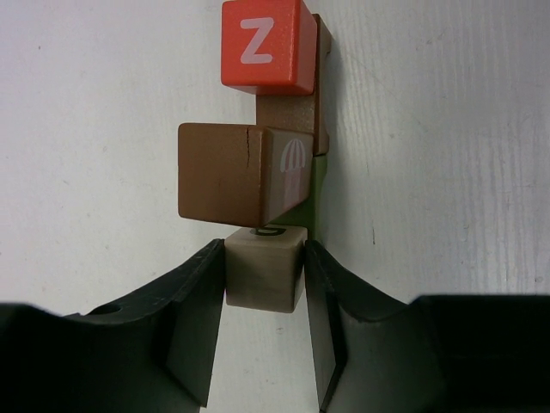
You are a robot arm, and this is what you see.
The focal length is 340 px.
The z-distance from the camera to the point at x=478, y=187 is 7 inches.
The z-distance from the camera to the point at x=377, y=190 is 7 inches.
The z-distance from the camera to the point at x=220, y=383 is 9 inches.
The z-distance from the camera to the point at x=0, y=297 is 11 inches.
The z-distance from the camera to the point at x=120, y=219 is 9 inches.
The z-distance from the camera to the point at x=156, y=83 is 8 inches.
